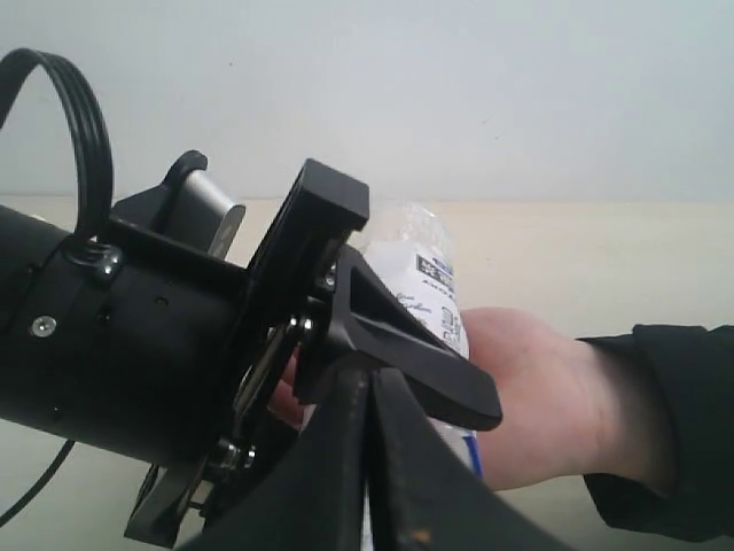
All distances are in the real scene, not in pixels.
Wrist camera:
Prompt: Determine the distance from pixel column 680, row 444 to pixel column 721, row 269.
Response: approximately 38.0 cm

Prompt: What's the additional depth of pixel column 680, row 444 compared with pixel column 236, row 366?
Response: approximately 5.7 cm

Prompt: How far is pixel column 434, row 472 from me, looking through this camera?
Response: approximately 7.8 cm

Prompt: Can you measure pixel column 309, row 90 to pixel column 434, row 472?
Response: approximately 58.8 cm

